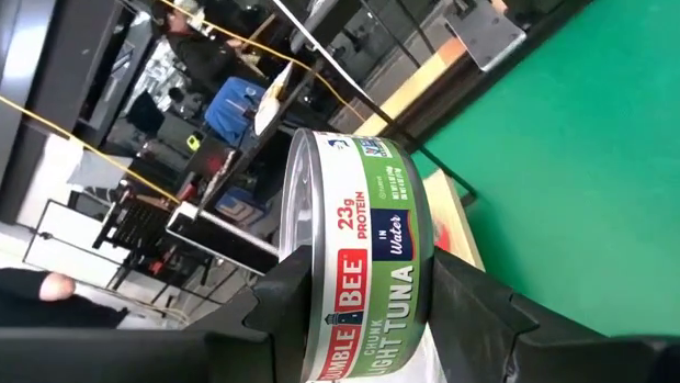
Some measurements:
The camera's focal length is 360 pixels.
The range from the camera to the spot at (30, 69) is 287 centimeters.
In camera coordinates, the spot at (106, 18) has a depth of 289 centimeters.
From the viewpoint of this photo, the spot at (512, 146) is 31 centimeters away.
